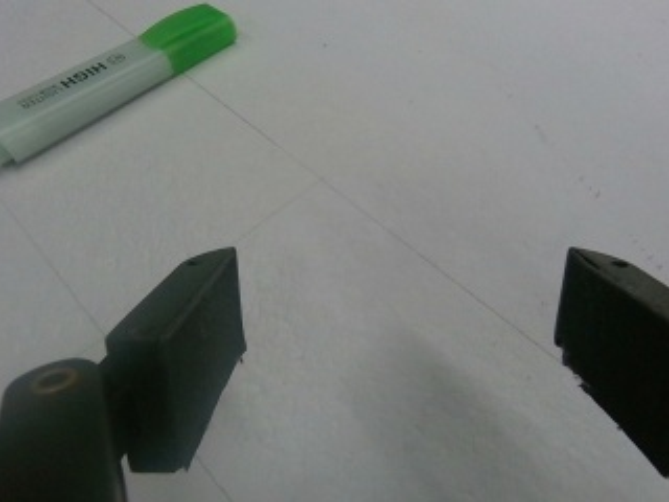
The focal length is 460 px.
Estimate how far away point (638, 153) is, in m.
0.19
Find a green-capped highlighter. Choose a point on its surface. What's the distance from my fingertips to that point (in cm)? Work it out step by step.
Where the fingertips would meet: at (394, 277), depth ~ 11.2 cm
Green-capped highlighter: at (21, 124), depth ~ 17.2 cm
Forward = object depth - fingertip depth = 17.2 - 11.2 = 6.0 cm
Right of the fingertips ~ -13.7 cm
Down from the fingertips ~ -5.5 cm
Distance = sqrt(forward**2 + right**2 + down**2) = sqrt(6.0**2 + (-13.7)**2 + (-5.5)**2) = 15.9 cm
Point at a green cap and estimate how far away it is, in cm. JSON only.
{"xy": [197, 30], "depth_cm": 21.0}
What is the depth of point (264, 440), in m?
0.13
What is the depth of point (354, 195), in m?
0.17
